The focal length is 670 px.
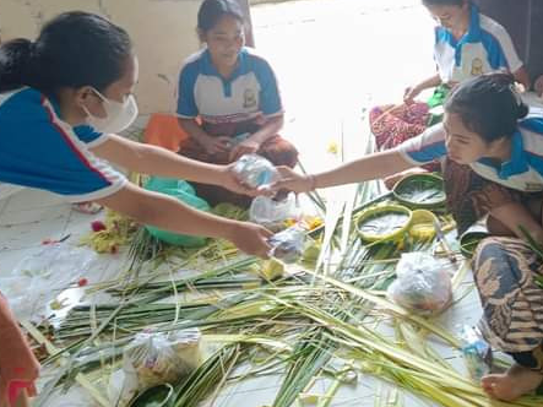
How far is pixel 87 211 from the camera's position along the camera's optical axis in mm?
3252

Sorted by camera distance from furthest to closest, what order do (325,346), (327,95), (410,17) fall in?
(410,17) > (327,95) > (325,346)

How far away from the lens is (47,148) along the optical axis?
61.4 inches

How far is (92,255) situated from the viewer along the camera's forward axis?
9.55 feet

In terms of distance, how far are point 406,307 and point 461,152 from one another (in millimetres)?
599

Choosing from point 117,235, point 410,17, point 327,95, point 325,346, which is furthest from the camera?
point 410,17

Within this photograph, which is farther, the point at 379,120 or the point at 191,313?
the point at 379,120

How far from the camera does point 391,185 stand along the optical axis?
9.64ft

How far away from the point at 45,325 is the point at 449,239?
1541mm

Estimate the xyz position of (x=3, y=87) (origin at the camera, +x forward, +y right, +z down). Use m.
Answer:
(1.56, -0.61, -0.26)

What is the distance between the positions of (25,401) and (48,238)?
48.2 inches

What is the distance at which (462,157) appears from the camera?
1.96 m

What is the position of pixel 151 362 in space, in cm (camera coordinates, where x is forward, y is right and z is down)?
(209, -36, 48)

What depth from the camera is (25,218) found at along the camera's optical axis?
332 centimetres

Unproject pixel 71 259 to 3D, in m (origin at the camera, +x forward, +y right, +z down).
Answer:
(2.90, -0.83, 0.23)

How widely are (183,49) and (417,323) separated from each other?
2.23 metres

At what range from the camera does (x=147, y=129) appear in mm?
3615

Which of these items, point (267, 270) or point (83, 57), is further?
point (267, 270)

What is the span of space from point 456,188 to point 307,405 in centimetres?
94

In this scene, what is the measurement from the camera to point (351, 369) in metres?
2.09

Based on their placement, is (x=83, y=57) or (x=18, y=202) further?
(x=18, y=202)

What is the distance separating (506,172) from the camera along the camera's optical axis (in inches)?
81.3

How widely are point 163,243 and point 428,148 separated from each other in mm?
1226
